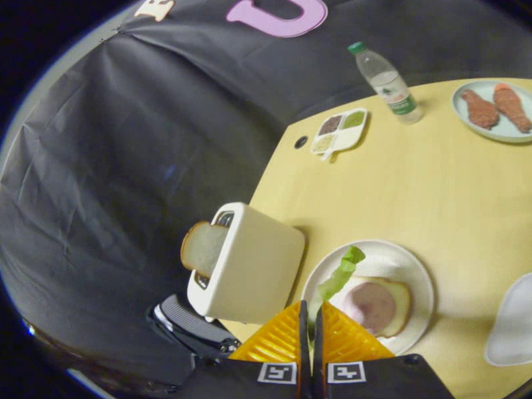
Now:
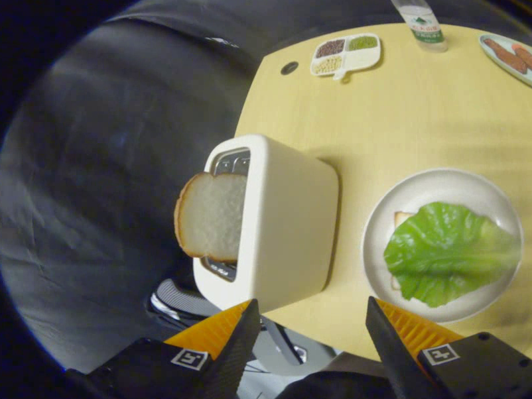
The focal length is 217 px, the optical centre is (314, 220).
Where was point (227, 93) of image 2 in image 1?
[254, 154]
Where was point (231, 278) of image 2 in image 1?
[205, 289]
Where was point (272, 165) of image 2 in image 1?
[243, 228]
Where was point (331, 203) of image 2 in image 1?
[293, 259]
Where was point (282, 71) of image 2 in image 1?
[295, 145]
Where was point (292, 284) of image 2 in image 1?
[245, 308]
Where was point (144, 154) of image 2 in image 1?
[181, 194]
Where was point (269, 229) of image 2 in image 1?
[232, 265]
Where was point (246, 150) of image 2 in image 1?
[233, 213]
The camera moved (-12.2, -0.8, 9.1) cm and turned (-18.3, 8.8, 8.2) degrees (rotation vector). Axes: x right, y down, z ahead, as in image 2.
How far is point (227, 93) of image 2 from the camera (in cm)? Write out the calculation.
In image 1: (254, 154)
Lens distortion: too large to triangulate
Depth by eye ≈ 57.5 cm
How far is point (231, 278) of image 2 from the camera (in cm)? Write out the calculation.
In image 1: (205, 289)
Lens distortion: too large to triangulate
Depth by eye ≈ 20.8 cm
